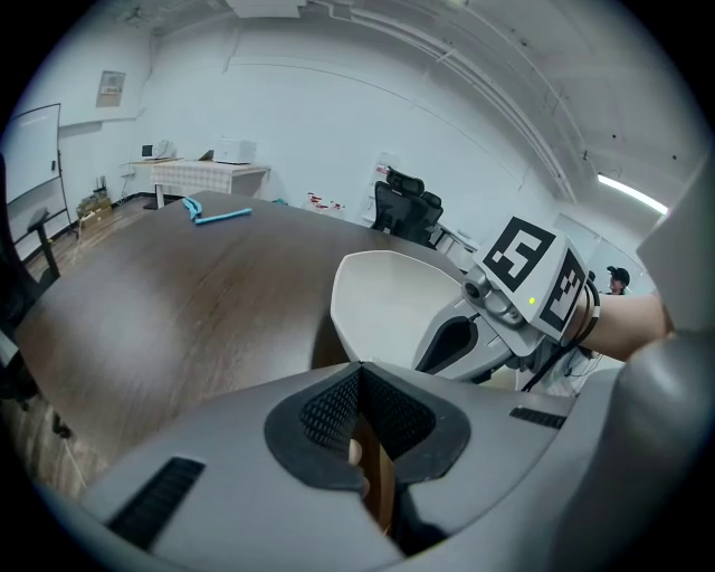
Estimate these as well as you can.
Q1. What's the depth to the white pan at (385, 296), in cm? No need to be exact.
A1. 34

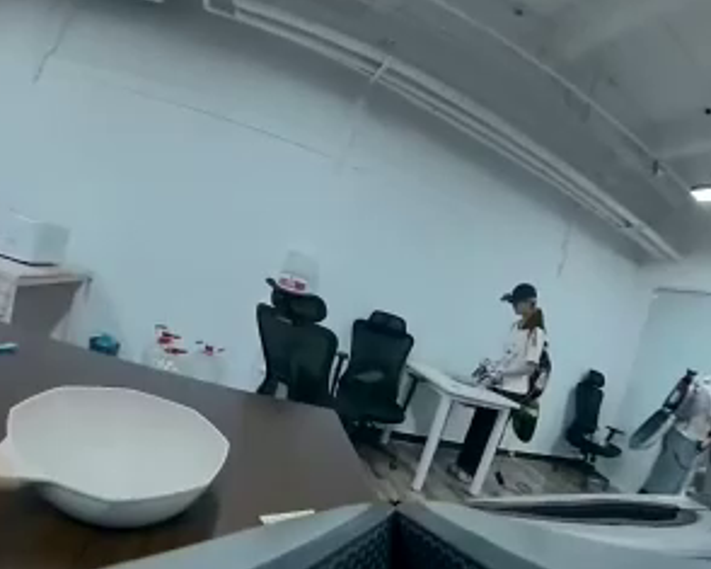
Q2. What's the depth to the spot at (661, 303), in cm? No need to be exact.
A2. 411

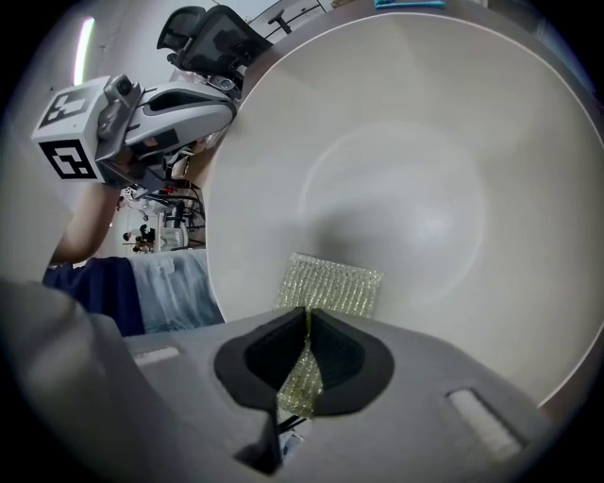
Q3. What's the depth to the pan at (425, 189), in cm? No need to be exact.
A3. 10

